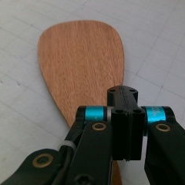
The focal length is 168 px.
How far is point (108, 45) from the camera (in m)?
0.159
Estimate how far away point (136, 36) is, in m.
0.175
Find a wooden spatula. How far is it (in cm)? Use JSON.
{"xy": [82, 65], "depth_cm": 14.2}
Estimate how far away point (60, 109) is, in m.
0.124
